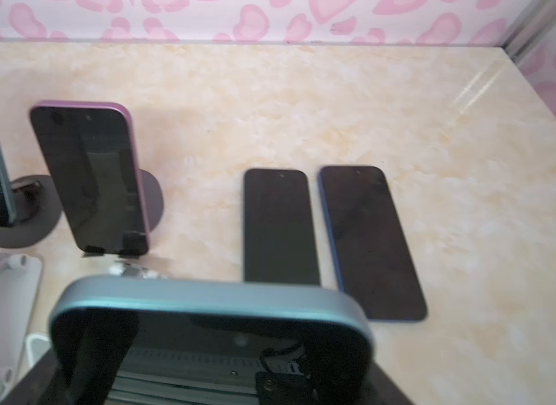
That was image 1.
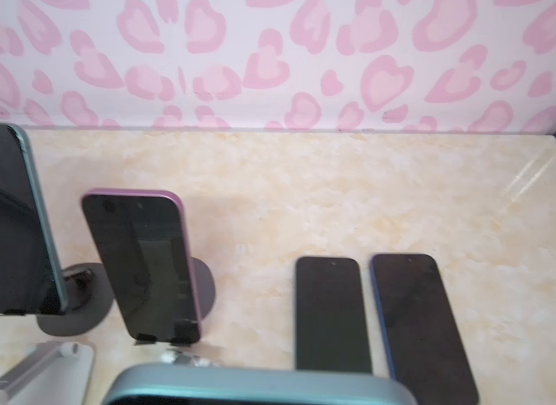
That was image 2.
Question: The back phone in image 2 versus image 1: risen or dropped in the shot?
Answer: dropped

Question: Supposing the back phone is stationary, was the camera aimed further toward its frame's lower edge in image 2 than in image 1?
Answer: no

